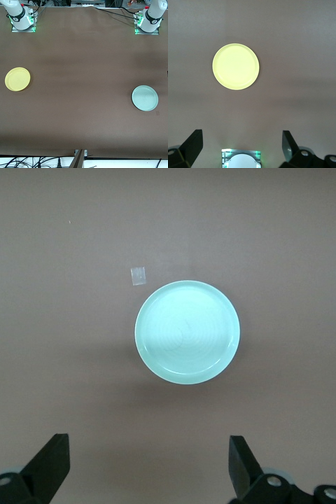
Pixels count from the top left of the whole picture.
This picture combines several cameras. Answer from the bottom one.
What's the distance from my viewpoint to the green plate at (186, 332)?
49.2cm
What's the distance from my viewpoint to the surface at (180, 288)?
47.8cm
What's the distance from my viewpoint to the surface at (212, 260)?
47.8cm
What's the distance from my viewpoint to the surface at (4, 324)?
49.2cm
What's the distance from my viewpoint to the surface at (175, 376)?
49.8cm
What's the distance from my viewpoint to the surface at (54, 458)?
12.9cm
